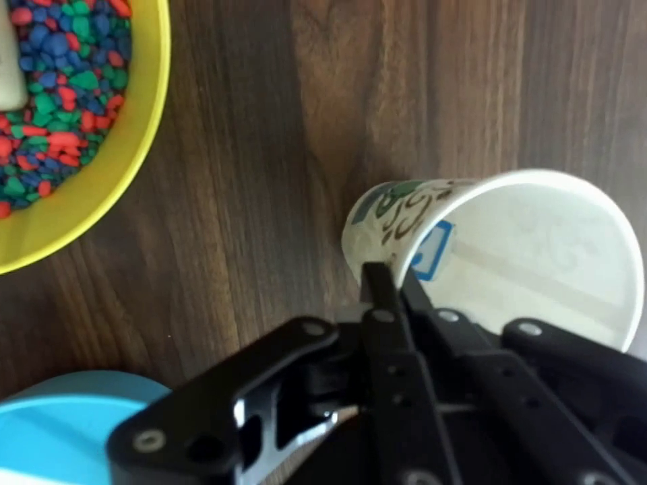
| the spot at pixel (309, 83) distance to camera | 9.6 inches |
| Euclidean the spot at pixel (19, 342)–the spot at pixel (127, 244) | 3.1 inches |
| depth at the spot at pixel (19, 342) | 9.9 inches |
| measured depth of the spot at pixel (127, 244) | 9.7 inches |
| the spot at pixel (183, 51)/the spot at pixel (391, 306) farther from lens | the spot at pixel (183, 51) |
